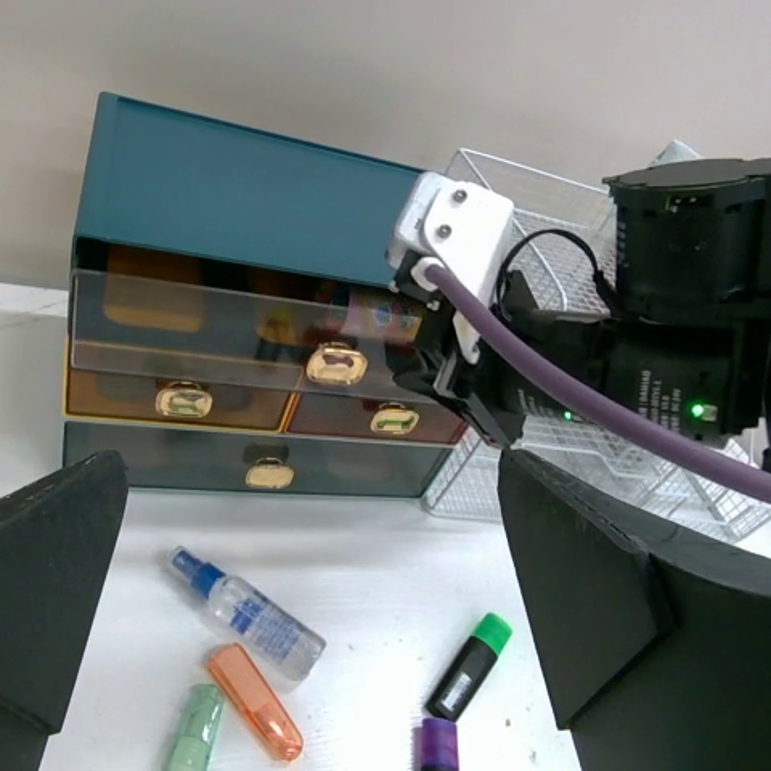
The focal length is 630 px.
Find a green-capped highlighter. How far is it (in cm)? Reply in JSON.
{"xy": [201, 718], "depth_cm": 39.8}
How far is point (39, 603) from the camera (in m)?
0.11
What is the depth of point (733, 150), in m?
0.77
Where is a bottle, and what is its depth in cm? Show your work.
Pixel: (289, 646)
Edge pixels: (171, 557), (314, 664)
Size in pixels = √((314 - 171)² + (664 - 557)²) = 179 px
Actual size ≈ 13.0 cm
Depth = focal length × actual size / size in pixels = 630 × 13.0 / 179 = 45.8 cm
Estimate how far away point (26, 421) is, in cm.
53.6
